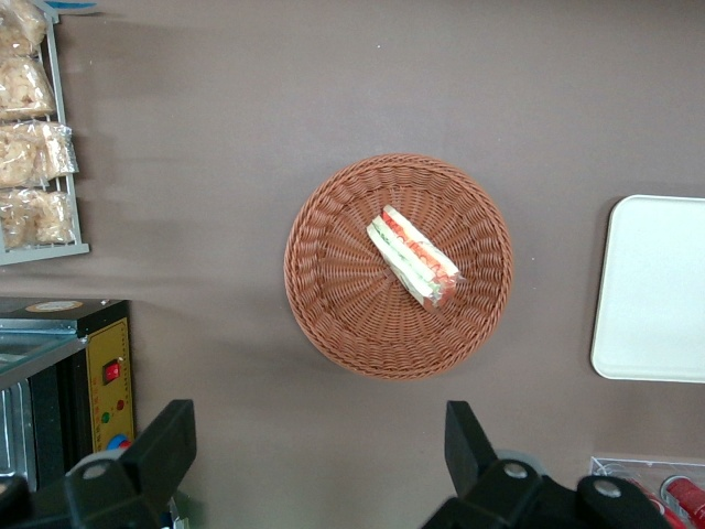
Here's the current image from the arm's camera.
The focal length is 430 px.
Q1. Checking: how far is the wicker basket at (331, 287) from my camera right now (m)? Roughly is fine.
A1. about 0.59m

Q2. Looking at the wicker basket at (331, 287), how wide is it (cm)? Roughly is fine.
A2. about 29cm

